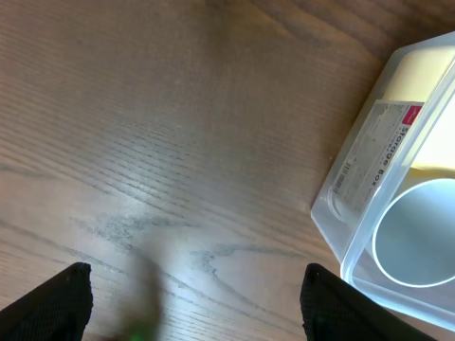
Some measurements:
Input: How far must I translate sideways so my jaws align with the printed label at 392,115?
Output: About 13.8 centimeters right, I think.
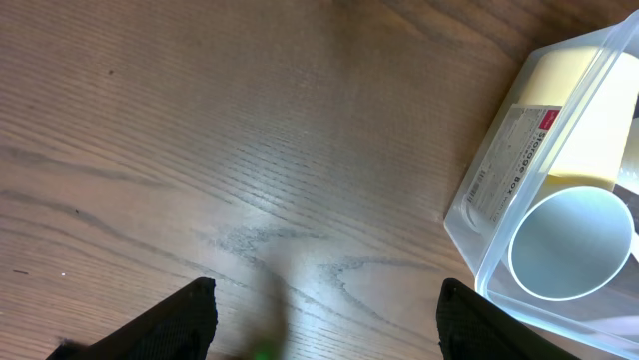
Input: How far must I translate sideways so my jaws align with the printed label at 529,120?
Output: About 13.5 centimeters right, I think.
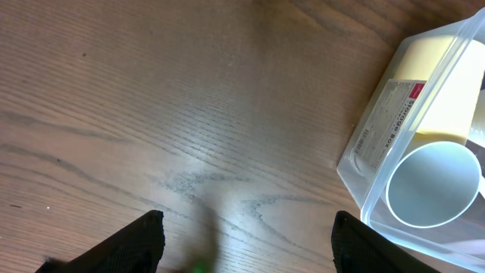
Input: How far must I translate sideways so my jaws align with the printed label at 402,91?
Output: About 13.6 centimeters right, I think.
